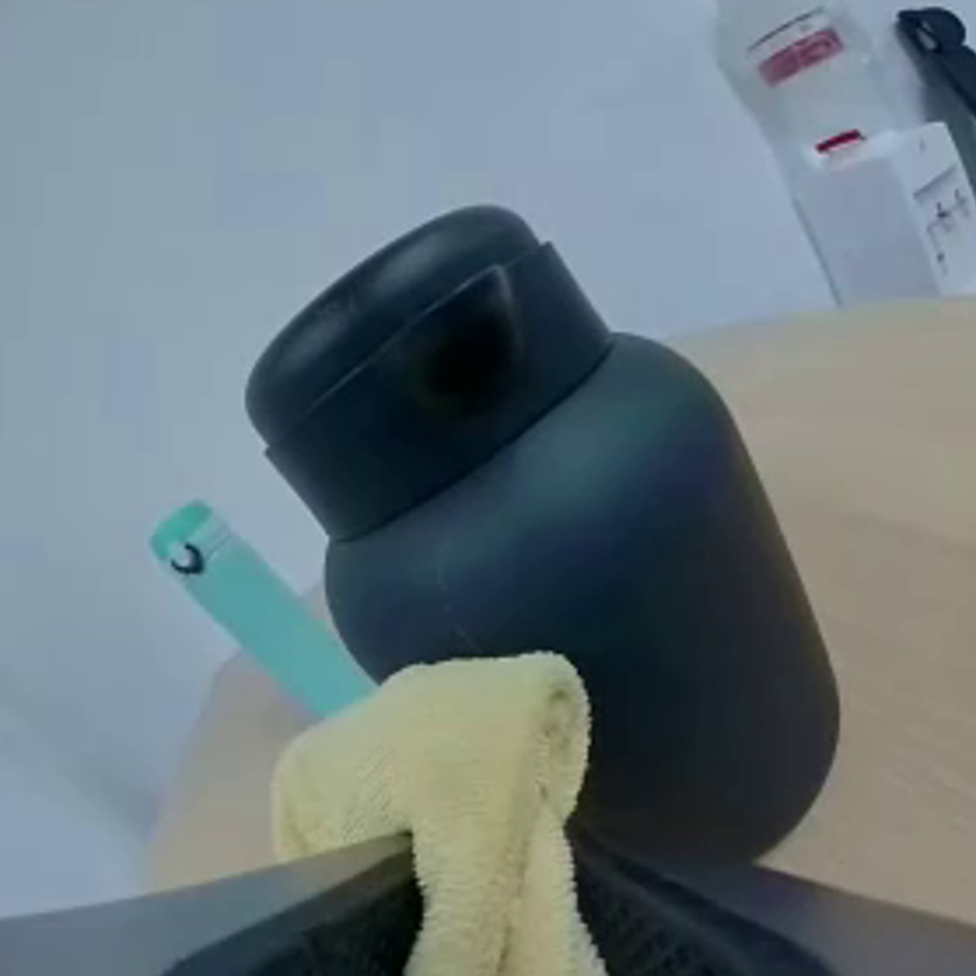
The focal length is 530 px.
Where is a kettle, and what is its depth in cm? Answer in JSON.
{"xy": [547, 547], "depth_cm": 10.9}
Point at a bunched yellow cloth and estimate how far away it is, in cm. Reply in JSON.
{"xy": [453, 876], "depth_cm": 9.4}
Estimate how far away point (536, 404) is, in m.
0.110
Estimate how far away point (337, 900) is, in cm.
7.7
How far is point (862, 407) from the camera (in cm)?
34.6
